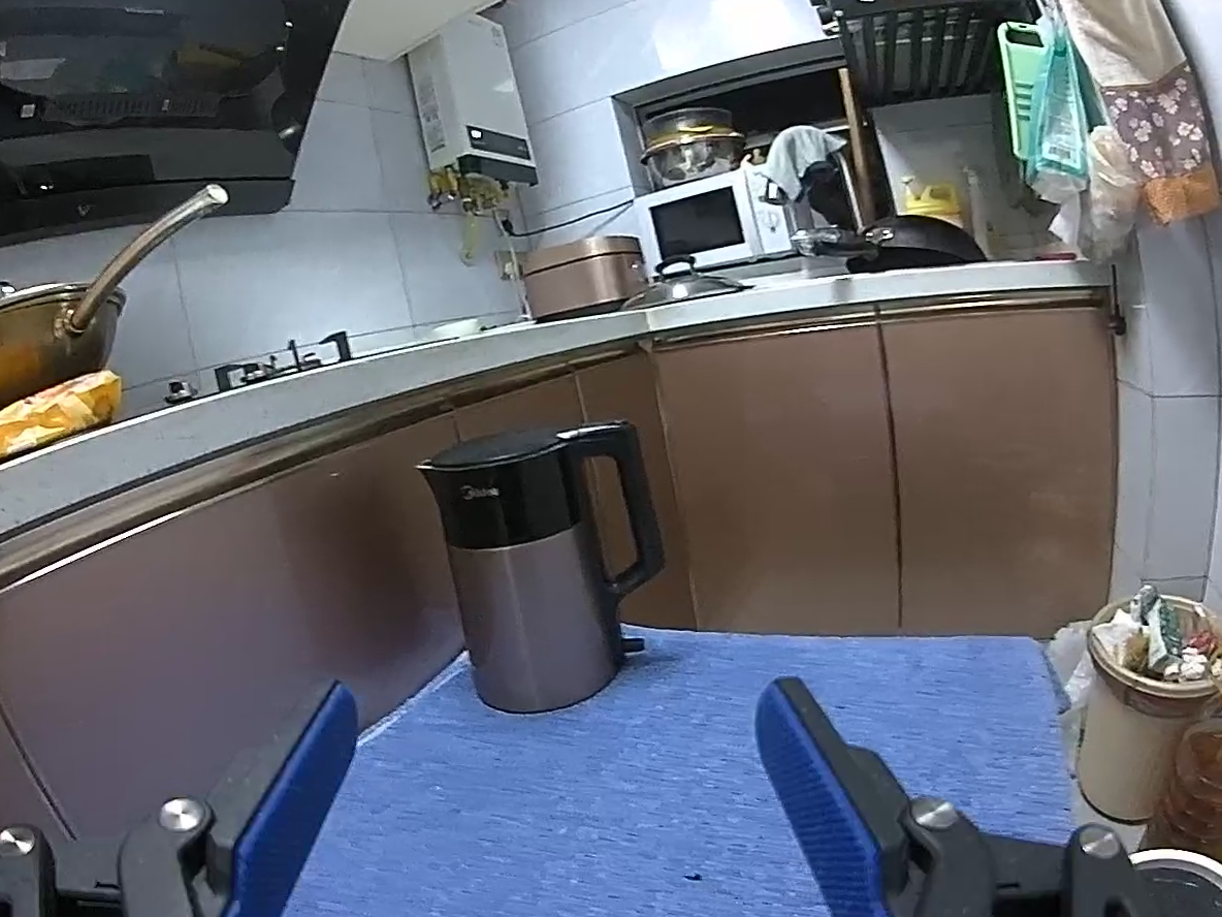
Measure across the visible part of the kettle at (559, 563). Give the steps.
Actual size ≈ 19.3 cm
Edge pixels: (455, 589), (660, 538)
Size in pixels = √((660 - 455)² + (589 - 538)²) = 211 px
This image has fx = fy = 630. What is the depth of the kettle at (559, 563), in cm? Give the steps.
Depth = focal length · actual size / size in pixels = 630 · 19.3 / 211 = 57.6 cm
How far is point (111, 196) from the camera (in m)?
0.75
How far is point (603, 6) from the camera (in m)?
1.45
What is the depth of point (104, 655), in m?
0.38
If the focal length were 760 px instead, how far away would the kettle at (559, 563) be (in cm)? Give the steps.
Depth = focal length · actual size / size in pixels = 760 · 19.3 / 211 = 69.5 cm
